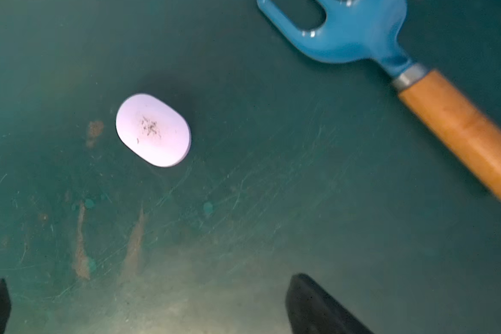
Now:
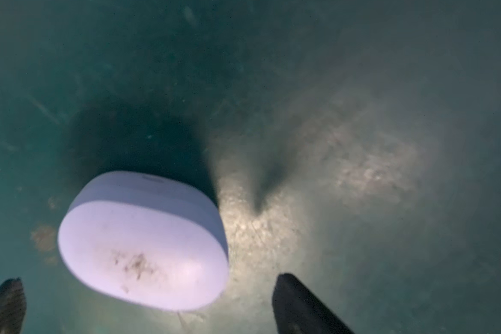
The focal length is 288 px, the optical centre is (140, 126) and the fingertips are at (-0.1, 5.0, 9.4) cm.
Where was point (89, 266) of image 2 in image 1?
[128, 122]
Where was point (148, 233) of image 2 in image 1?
[162, 114]
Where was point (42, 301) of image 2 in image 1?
[67, 167]
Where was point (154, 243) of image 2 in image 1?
[163, 119]
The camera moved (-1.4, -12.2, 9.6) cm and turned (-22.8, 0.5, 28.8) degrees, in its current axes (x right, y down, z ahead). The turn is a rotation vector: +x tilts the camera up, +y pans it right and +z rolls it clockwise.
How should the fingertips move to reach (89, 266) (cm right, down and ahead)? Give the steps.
Same point in image 1: (128, 122)
Lens distortion: small
Corrected for the turn = (128, 122) rotated by (22.8, -0.5, -28.8) degrees = (94, 13)
Shift in y = 13 − 266 = -253 px
Pixels from centre = 13 − 126 = -113 px
Depth = (focal length × move down − pixels from centre × move ahead) ÷ shift = (288 × (-12.2) − (-113) × 9.6) ÷ (-253) = (-3513.6 − (-1084.8)) ÷ (-253) = -2428.8 ÷ (-253) = 9.6 cm
Right of the camera ≈ -1.7 cm
Down from the camera ≈ 4.4 cm
From the fingertips = (right, down, depth) − fingertips = (-1.7, 4.4, 9.6) − (-0.1, 5.0, 9.4) = (-1.6, -0.6, 0.2) cm
Would closing now pinch that exact spot? yes
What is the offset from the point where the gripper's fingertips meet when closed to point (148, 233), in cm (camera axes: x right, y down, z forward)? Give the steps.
Same point in image 1: (162, 114)
Lens distortion: small
Corrected for the turn = (162, 114) rotated by (22.8, -0.5, -28.8) degrees = (122, -14)
Shift in y = -14 − 233 = -247 px
Pixels from centre = -14 − 126 = -140 px
Depth = (focal length × move down − pixels from centre × move ahead) ÷ shift = (288 × (-12.2) − (-140) × 9.6) ÷ (-247) = (-3513.6 − (-1344)) ÷ (-247) = -2169.6 ÷ (-247) = 8.8 cm
Right of the camera ≈ 0.3 cm
Down from the camera ≈ 3.1 cm
From the fingertips = (right, down, depth) − fingertips = (0.3, 3.1, 8.8) − (-0.1, 5.0, 9.4) = (0.4, -1.9, -0.6) cm
Would closing now pinch that exact spot? no
